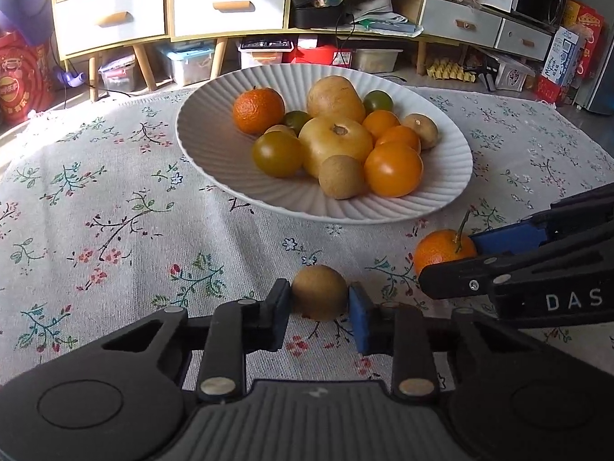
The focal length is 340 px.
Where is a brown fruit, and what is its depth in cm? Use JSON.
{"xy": [319, 292], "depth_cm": 13.6}
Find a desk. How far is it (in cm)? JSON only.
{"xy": [102, 246], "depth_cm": 16.5}
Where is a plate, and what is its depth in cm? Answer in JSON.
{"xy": [211, 136], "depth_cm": 21.0}
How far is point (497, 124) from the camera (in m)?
0.359
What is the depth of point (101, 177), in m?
0.208
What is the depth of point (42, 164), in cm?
20.8
